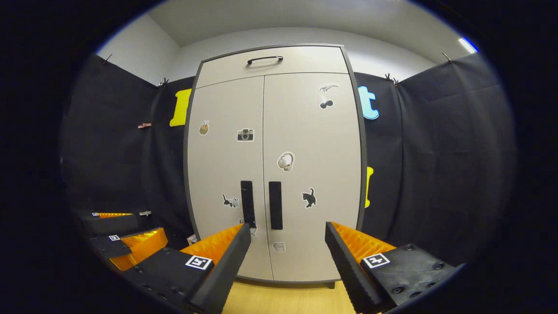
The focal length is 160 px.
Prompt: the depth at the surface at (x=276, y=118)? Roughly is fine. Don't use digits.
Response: Forty-three centimetres.

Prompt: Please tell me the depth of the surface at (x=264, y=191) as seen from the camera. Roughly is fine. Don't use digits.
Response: Forty-three centimetres.

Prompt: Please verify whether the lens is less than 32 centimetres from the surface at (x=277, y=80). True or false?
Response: False.

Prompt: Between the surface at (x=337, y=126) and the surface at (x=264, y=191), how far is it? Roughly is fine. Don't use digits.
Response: Twenty-nine centimetres.

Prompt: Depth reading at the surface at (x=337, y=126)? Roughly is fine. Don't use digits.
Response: Thirty-nine centimetres.

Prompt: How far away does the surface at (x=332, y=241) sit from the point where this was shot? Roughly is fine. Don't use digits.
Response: Twelve centimetres.

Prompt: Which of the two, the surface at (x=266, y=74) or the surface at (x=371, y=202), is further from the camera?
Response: The surface at (x=371, y=202).

